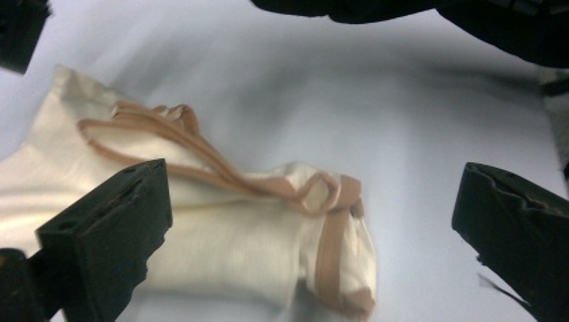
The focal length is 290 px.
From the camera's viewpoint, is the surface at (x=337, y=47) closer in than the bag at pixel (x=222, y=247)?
no
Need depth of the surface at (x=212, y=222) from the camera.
The surface at (x=212, y=222) has a depth from the camera of 167 mm.
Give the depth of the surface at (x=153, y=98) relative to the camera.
Along the camera's viewing axis, the surface at (x=153, y=98) is 230 mm out.
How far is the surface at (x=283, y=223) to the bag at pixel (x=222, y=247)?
The straight-line distance between the surface at (x=283, y=223) and the bag at pixel (x=222, y=247) is 36 mm.
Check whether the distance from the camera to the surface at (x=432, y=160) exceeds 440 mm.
no
